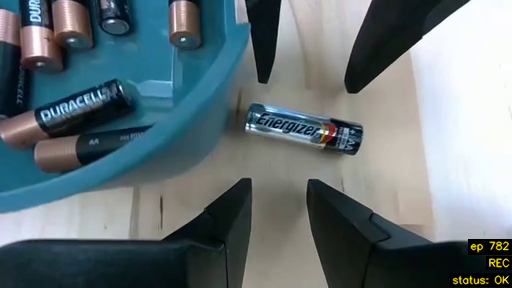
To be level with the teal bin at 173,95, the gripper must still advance 27 mm.
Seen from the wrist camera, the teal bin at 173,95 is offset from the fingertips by 51 mm left.
